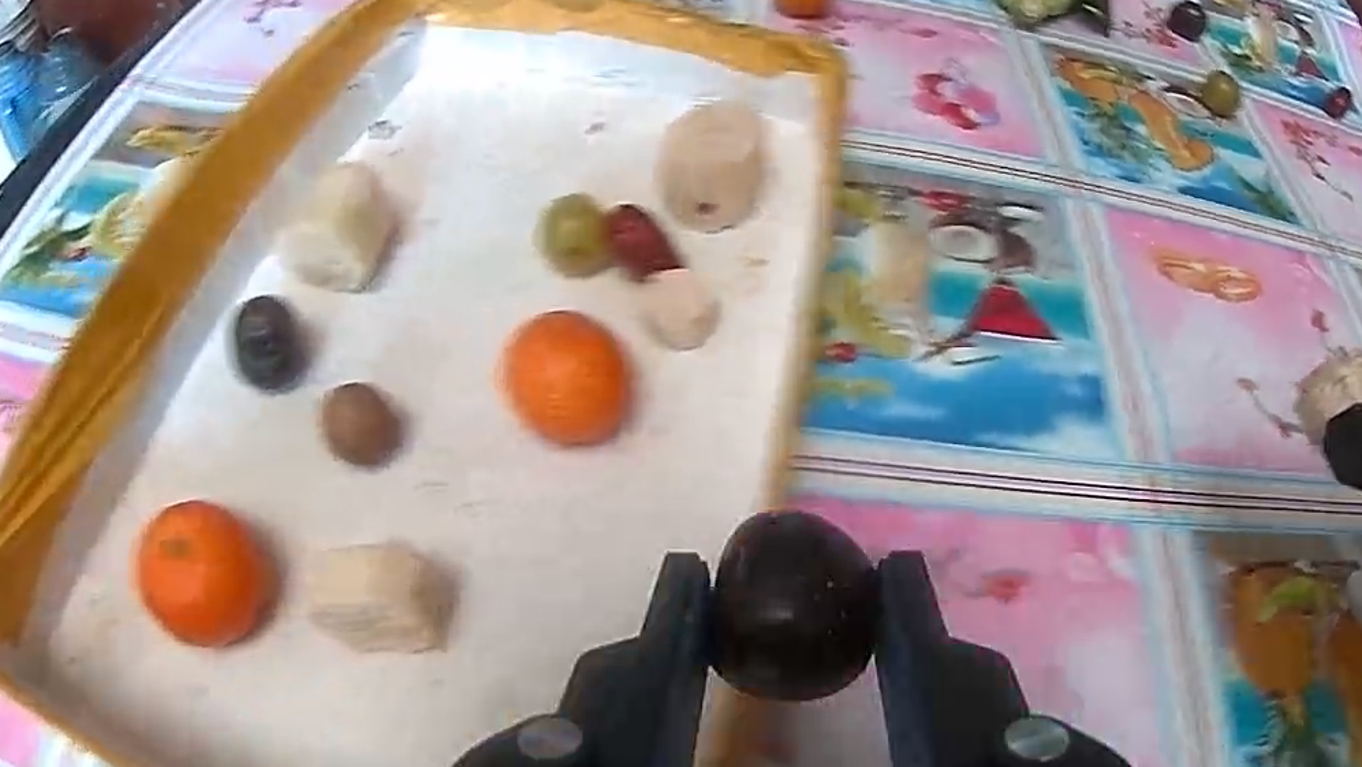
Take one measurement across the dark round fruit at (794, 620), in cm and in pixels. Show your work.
True size ≈ 2.8 cm
Endpoints: (787, 702), (805, 511)
Apparent size = √((805 - 787)² + (702 - 511)²) = 192 px
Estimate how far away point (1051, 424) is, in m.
0.25
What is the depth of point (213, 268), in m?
0.22
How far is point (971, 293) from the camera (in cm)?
28.4
